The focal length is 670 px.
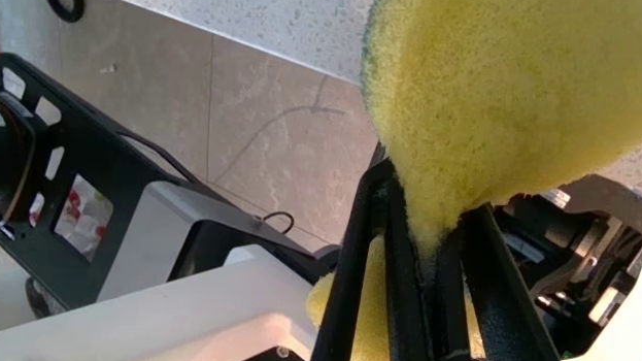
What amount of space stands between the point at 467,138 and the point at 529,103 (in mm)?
12

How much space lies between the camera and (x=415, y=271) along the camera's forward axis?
98 millimetres

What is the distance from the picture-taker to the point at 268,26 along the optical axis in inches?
15.15

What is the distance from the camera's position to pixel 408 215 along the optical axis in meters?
0.106

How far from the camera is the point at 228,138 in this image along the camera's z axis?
170.6cm

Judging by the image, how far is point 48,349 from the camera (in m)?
0.289

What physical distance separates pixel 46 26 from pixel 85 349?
1.941 meters

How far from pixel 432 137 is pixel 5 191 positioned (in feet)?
1.757

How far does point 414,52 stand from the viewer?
4.06 inches

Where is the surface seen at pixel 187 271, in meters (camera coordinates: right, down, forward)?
(-0.099, 0.069, 0.498)

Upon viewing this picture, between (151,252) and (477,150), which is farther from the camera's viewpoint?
(151,252)

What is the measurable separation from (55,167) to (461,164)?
0.527 meters

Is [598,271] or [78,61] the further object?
[78,61]

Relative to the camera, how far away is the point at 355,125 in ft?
4.790

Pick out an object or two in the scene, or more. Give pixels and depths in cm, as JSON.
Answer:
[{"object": "sponge", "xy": [525, 33], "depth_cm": 10.2}]

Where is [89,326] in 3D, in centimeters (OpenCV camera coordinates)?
(-10.9, 6.9, 31.6)

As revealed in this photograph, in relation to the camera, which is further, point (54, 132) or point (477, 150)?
point (54, 132)

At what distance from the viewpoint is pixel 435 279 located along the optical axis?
0.100m
